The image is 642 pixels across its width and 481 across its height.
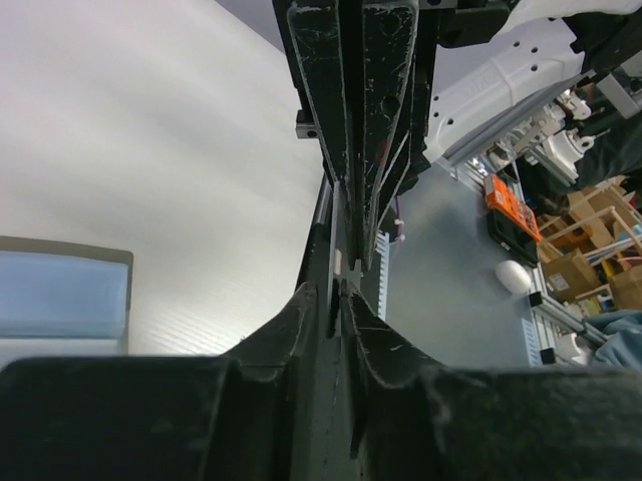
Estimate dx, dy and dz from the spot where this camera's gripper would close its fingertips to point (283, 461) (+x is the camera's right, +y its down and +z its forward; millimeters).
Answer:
(-9, 21, -78)

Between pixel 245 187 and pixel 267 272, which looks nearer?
pixel 267 272

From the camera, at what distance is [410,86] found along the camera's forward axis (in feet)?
0.62

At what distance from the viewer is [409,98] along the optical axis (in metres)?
0.20

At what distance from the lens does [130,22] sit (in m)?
0.51

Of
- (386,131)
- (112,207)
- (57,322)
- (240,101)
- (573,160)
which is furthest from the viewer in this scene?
(573,160)

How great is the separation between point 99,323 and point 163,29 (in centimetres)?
42.2

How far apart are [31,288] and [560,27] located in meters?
0.57

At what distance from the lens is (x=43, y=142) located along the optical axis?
36.7cm

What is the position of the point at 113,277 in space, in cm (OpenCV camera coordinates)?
(-18.6, 3.2, 34.1)

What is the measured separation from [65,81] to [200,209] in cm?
19.2

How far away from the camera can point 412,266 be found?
633mm

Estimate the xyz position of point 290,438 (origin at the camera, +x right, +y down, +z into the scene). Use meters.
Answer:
(-0.006, 0.035, 0.069)

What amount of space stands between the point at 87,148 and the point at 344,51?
1.086 ft

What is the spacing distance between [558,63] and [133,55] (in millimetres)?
499

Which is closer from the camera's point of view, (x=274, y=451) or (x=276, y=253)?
(x=274, y=451)

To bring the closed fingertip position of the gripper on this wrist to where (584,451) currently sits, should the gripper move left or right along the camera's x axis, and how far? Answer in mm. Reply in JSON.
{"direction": "right", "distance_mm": 18}

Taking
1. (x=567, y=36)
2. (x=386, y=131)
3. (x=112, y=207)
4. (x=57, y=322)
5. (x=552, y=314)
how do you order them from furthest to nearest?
(x=552, y=314), (x=567, y=36), (x=112, y=207), (x=57, y=322), (x=386, y=131)

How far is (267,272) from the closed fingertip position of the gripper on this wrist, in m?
0.32

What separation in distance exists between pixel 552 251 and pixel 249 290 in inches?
153.73

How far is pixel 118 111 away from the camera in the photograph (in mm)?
433

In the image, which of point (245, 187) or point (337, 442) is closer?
point (337, 442)

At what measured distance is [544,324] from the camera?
2.677 ft

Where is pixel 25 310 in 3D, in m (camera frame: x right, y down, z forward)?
(-0.225, 0.052, 0.290)

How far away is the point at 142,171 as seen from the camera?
41.7 cm

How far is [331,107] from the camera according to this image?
18.0 centimetres

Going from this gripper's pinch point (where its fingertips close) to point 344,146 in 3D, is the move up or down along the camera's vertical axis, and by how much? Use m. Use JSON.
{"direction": "up", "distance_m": 0.064}
